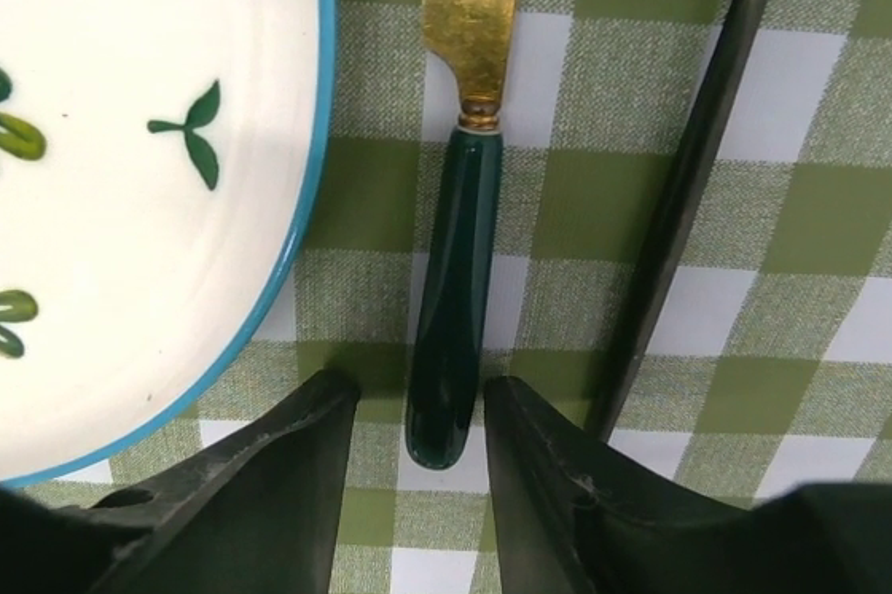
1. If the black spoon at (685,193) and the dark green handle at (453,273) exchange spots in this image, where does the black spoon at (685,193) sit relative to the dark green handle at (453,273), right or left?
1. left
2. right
1
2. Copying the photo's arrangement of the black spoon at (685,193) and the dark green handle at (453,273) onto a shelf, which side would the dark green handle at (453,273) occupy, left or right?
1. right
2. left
2
